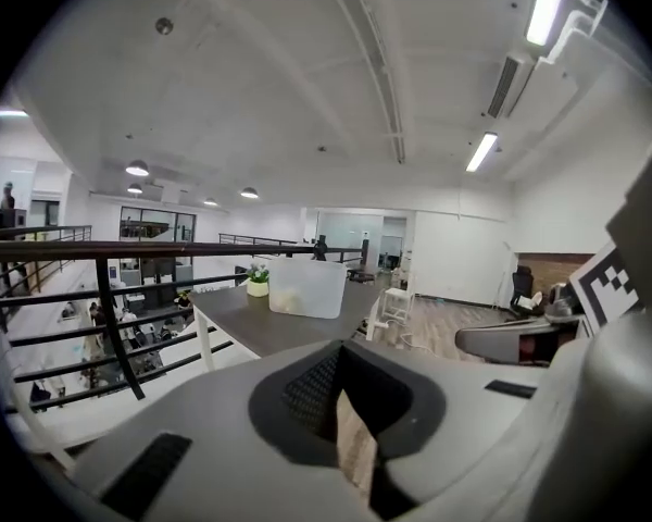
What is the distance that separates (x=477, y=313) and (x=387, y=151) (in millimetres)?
4209

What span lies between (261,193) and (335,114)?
385.1cm

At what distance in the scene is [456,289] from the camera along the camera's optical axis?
3278 millimetres

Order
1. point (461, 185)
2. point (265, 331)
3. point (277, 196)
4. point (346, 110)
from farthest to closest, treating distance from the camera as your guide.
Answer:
point (277, 196) > point (461, 185) > point (346, 110) > point (265, 331)

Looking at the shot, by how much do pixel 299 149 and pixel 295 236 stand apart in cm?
254.4

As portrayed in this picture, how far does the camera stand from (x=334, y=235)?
6.04 m

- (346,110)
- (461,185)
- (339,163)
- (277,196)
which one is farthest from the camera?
(277,196)

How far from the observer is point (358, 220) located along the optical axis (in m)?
5.66

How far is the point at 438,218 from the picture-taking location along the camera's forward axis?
342.9 cm

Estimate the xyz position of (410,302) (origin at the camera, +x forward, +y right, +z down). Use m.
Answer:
(2.316, 1.299, 0.654)

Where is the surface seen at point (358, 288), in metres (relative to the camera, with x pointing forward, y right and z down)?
(1.271, 0.254, 0.221)

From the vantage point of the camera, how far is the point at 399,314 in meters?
2.46

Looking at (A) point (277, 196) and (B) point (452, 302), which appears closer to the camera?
(B) point (452, 302)

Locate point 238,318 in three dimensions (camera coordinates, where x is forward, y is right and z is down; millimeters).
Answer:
(603, -354, 230)

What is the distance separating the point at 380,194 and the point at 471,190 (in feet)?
7.44

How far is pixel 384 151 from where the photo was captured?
3414 mm

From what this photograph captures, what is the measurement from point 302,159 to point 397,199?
2.85 m

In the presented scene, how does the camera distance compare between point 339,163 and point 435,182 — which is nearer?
point 435,182

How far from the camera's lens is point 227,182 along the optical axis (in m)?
5.40

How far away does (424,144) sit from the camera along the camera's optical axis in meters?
2.71

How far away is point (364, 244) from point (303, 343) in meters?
3.92

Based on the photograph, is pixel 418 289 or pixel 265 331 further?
pixel 418 289

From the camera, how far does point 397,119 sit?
202.8 cm
